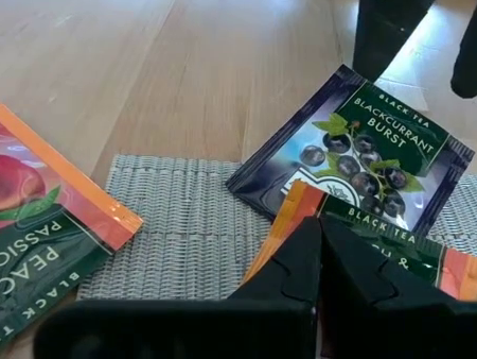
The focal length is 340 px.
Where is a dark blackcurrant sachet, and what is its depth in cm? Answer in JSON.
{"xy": [357, 146], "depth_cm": 13.0}
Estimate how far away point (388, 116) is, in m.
0.14
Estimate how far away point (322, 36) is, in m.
0.19
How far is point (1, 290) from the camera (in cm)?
8.1
